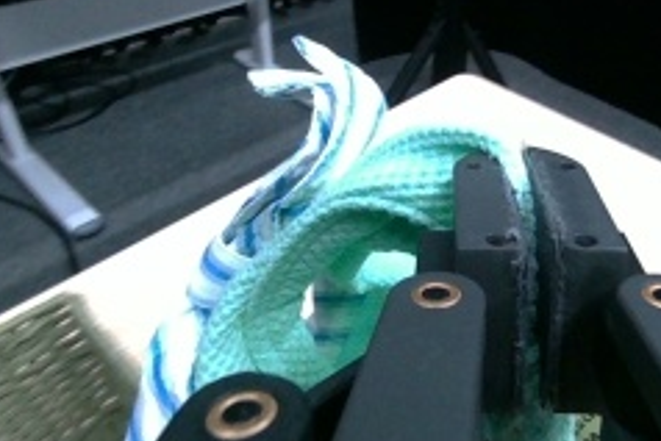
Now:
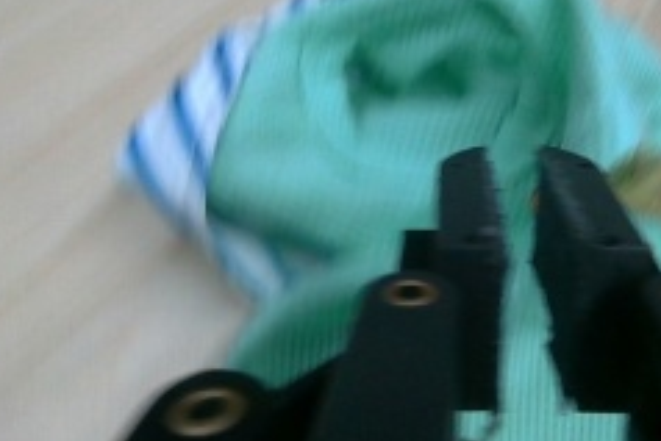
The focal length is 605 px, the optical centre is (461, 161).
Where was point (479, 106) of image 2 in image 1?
hidden
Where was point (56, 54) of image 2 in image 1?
hidden
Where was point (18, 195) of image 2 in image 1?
hidden
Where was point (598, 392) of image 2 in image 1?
on the gripper
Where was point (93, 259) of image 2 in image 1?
out of view
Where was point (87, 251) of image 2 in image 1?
out of view
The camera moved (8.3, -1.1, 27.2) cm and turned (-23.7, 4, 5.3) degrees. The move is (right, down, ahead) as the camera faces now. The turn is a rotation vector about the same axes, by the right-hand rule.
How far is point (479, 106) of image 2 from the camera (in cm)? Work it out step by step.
In image 1: hidden, so can't triangulate
Depth by eye ≈ 18.0 cm
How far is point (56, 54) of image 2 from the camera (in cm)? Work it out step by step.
In image 1: hidden, so can't triangulate
Depth by eye ≈ 19.9 cm
